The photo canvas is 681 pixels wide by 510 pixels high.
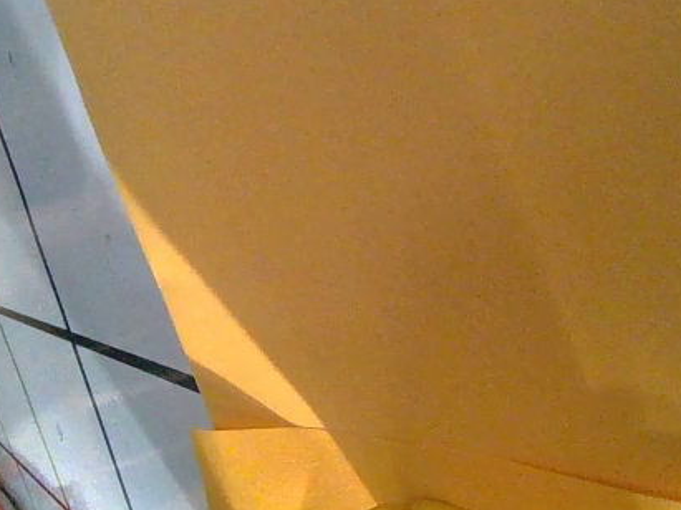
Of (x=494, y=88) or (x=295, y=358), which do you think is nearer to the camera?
(x=494, y=88)

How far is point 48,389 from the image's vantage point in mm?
255

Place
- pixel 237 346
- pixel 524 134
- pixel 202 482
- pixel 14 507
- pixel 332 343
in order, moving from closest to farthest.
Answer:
pixel 524 134, pixel 332 343, pixel 237 346, pixel 202 482, pixel 14 507

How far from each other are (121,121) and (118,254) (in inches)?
1.51

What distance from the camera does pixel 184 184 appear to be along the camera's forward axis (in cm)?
11.3

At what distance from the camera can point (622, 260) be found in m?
0.06

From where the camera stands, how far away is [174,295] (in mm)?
130

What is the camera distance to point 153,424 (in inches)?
6.72

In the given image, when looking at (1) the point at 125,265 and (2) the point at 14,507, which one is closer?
(1) the point at 125,265

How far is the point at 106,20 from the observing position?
116 mm

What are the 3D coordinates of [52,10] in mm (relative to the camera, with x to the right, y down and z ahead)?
(-55, -46, 132)

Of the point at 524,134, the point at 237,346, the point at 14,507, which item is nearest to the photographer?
the point at 524,134

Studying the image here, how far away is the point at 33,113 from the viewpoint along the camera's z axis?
0.545ft

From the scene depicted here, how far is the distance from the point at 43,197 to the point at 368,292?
0.416 feet

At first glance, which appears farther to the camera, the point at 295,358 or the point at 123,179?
the point at 123,179

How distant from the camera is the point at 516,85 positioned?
0.06 meters

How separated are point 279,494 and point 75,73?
9.0 centimetres

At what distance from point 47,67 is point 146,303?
55 millimetres

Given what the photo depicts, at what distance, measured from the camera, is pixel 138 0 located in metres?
0.11

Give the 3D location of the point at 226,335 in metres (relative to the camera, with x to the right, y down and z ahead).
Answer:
(-0.020, 0.015, 0.120)

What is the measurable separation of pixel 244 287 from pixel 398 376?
0.115ft

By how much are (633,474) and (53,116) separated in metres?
0.14

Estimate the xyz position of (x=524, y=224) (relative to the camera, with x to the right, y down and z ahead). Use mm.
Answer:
(19, -3, 65)
